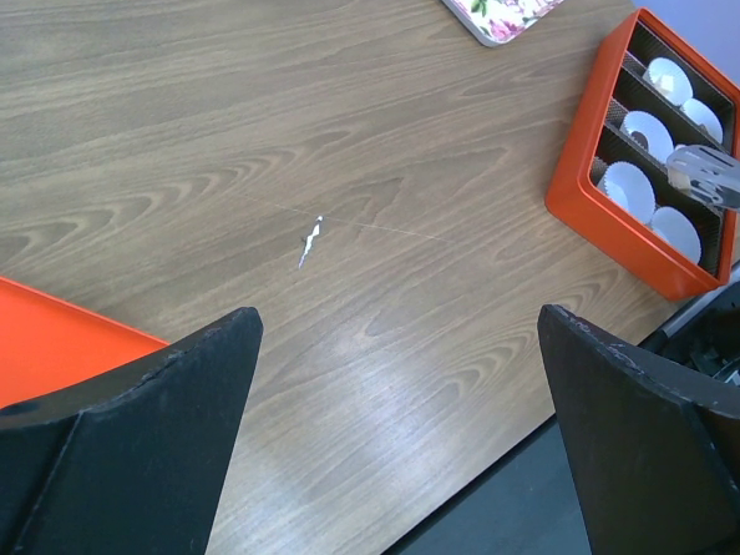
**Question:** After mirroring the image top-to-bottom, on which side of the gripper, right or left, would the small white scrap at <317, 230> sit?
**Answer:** left

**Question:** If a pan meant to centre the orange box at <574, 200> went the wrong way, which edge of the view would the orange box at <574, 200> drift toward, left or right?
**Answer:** right

